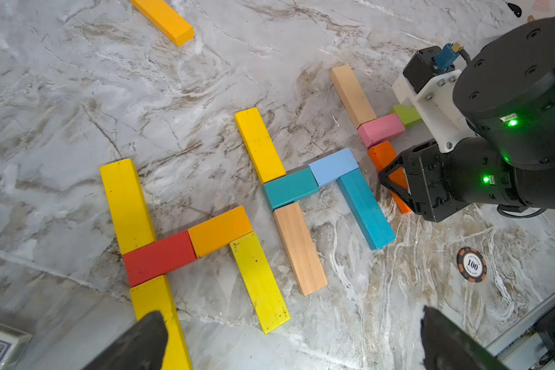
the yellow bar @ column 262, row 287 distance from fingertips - 174mm.
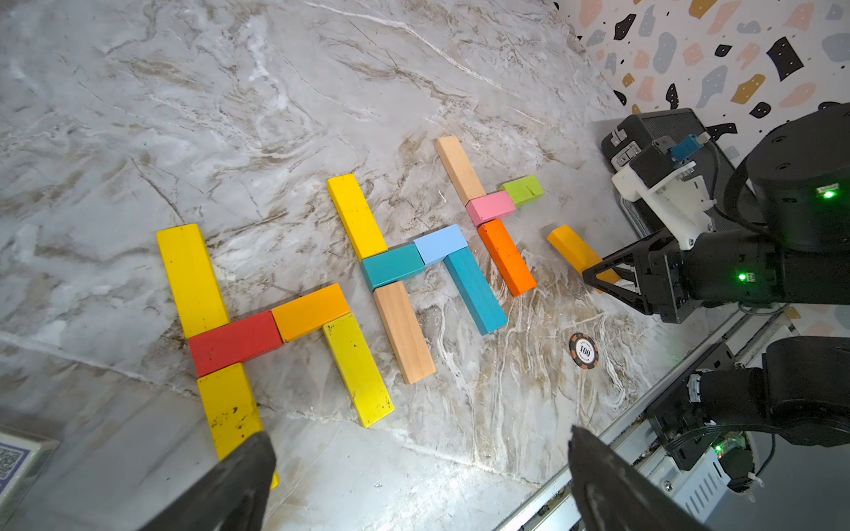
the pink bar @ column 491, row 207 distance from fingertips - 317mm.
